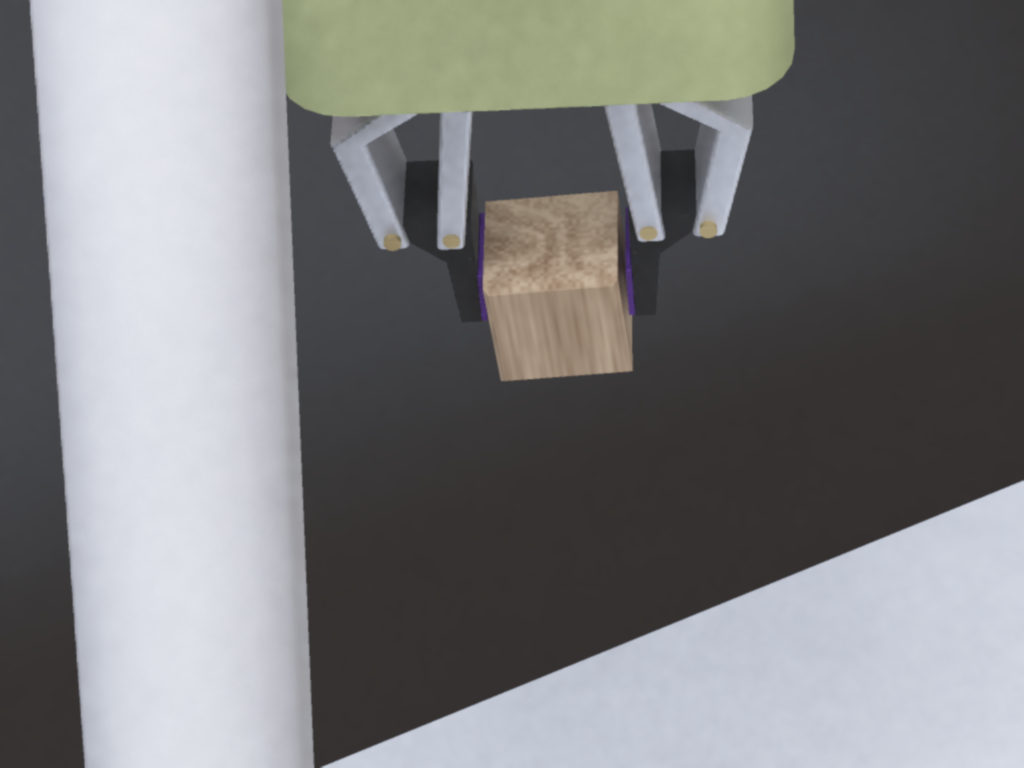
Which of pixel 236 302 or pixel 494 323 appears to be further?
pixel 494 323

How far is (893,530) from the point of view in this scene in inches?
57.29

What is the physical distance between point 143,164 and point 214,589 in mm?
82

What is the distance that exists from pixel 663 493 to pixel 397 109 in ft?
1.768

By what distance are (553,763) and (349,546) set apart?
0.155 m

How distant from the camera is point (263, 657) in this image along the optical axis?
0.646 metres

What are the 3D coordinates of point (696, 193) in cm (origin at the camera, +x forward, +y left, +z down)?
(89.5, -4.6, -4.8)

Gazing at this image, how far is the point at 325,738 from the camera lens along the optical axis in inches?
52.00

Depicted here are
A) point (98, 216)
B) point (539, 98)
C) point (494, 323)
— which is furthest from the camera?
point (494, 323)

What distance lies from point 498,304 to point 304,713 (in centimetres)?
26.1

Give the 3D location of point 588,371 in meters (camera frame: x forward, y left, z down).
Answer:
(0.926, -0.020, -0.003)

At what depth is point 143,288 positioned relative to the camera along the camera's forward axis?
0.610 metres

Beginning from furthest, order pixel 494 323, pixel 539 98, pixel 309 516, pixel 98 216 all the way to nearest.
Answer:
pixel 309 516 → pixel 494 323 → pixel 539 98 → pixel 98 216

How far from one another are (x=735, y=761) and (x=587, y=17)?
1.323ft

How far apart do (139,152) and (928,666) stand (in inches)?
26.00

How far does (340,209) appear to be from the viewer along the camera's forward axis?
1.228m

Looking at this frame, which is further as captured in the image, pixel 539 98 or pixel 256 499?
pixel 539 98

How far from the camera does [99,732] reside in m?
0.655

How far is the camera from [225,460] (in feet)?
2.054

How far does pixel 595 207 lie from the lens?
921mm

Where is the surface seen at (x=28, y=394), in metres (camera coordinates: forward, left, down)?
(1.184, 0.161, 0.003)

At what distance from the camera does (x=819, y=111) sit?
133.9 cm
